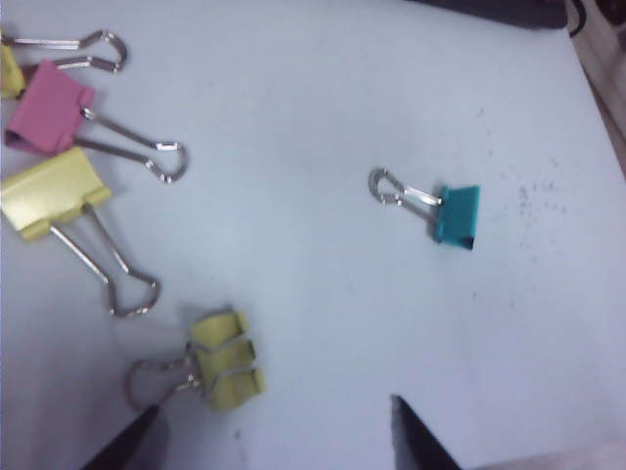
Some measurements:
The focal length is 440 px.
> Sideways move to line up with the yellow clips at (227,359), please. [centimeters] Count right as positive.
-1.8
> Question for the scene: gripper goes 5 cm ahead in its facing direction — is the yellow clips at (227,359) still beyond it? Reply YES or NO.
NO.
